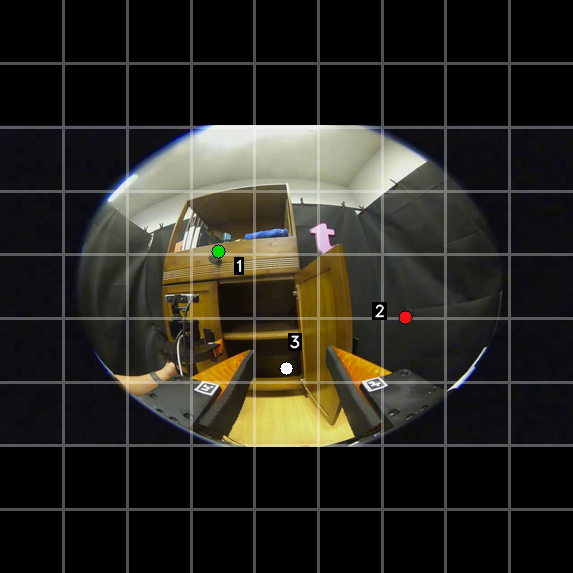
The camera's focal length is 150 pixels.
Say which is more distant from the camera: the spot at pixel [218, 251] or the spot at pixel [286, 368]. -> The spot at pixel [286, 368].
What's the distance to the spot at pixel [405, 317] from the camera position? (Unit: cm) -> 73.1 centimetres.
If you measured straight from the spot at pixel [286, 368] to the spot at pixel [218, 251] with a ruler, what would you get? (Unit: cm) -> 73.5 centimetres.
